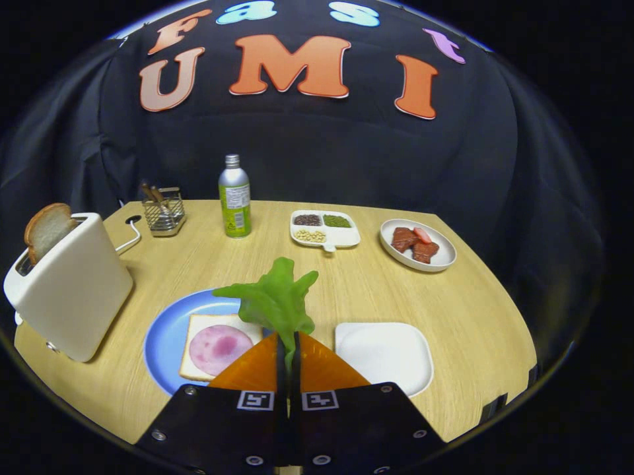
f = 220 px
Prompt: Could you figure out which of the blue plate at 166,333 and pixel 376,287 is farther away?
Response: Pixel 376,287

Prompt: Tell me the distance from the viewpoint to pixel 199,253.
Response: 0.391 m

Prompt: Depth reading at the green bottle at 234,198?
Response: 0.404 m

Prompt: Taking pixel 372,366 as the closer one, how much farther is pixel 203,284?
Response: 0.095 m

